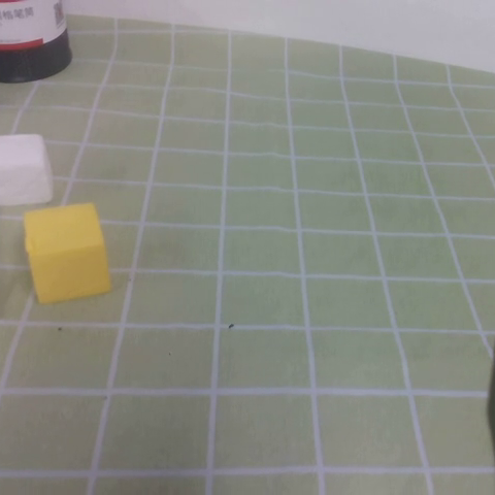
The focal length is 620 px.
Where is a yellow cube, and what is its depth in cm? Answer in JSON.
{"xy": [65, 248], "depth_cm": 31.1}
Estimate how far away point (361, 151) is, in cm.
47.6
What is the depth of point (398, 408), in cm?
30.7
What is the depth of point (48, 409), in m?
0.28
